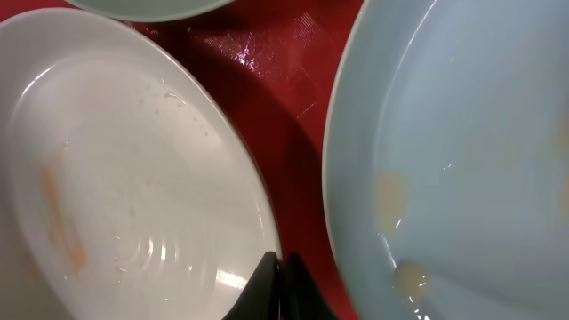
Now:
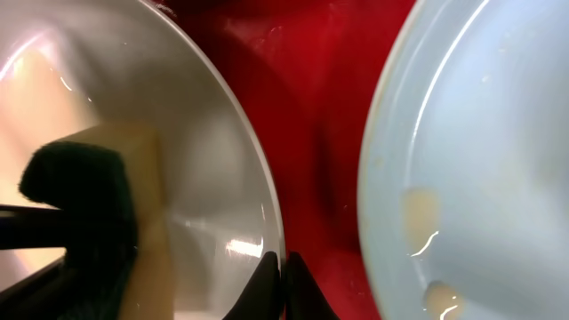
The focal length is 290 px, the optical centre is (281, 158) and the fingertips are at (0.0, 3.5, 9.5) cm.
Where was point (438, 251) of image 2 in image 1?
[407, 229]
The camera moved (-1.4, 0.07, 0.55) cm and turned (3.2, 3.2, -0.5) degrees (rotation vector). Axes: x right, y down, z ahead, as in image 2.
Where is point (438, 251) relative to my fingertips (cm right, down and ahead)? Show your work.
In image 1: (407, 229)
Lens distortion: small
Corrected for the turn = (407, 229) rotated by (-3.2, -3.2, 0.5) degrees = (389, 246)
Shift in x = 389 - 438 = -49 px
Pixels from centre = 389 - 281 = 108 px
Depth = (focal length * move right - pixels from centre * move ahead) / shift = (290 * (-1.4) - 108 * 0.55) / (-49) = (-406 - 59.4) / (-49) = -465.4 / (-49) = 9.5 cm
Right of the camera = (x - centre x) * depth / focal length = (438 - 281) * 9.5 / 290 = 5.1 cm
Down from the camera = (y - centre y) * depth / focal length = (251 - 158) * 9.5 / 290 = 3.0 cm
From the fingertips = (right, down, depth) - fingertips = (5.1, 3.0, 9.5) - (0.0, 3.5, 9.5) = (5.1, -0.5, 0.0) cm
Between the fingers? no
